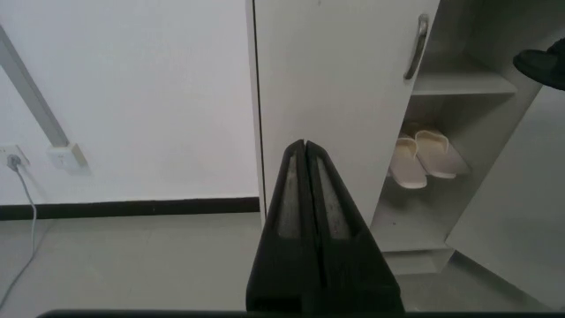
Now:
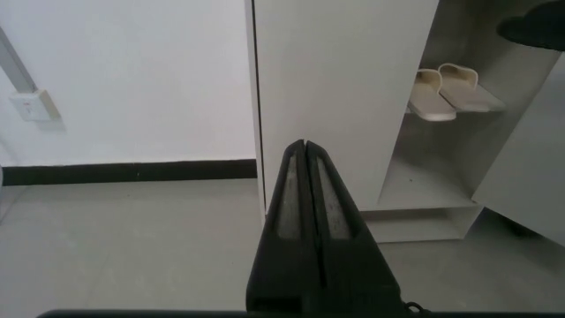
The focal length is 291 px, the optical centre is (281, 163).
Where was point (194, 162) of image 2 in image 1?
[204, 199]
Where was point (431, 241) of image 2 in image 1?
[411, 274]
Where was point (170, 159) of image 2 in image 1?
[183, 197]
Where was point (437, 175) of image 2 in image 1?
[417, 218]
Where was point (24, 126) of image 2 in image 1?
[56, 172]
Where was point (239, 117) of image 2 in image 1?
[245, 164]
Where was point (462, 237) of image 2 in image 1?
[438, 272]
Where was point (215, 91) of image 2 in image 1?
[224, 144]
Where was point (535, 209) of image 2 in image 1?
[494, 256]
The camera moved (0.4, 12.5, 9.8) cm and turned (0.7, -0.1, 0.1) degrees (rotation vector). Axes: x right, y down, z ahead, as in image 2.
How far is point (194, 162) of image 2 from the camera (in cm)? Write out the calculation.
Same point in image 1: (204, 199)
Lens distortion: small
Corrected for the turn = (204, 199) rotated by (-0.7, 0.1, -0.1) degrees = (204, 203)
Shift in y = 203 - 162 = 41 px
Pixels from centre = 203 - 163 = 40 px
Depth = (focal length * move down - pixels from centre * move ahead) / shift = (291 * 12.5 - 40 * 9.8) / 41 = (3637.5 - 392) / 41 = 3245.5 / 41 = 79.2 cm
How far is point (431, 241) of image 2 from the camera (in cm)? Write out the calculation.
Same point in image 1: (411, 274)
Lens distortion: small
Corrected for the turn = (411, 274) rotated by (-0.7, 0.1, -0.1) degrees = (412, 278)
Shift in y = 278 - 241 = 37 px
Pixels from centre = 278 - 163 = 115 px
Depth = (focal length * move down - pixels from centre * move ahead) / shift = (291 * 12.5 - 115 * 9.8) / 37 = (3637.5 - 1127) / 37 = 2510.5 / 37 = 67.9 cm
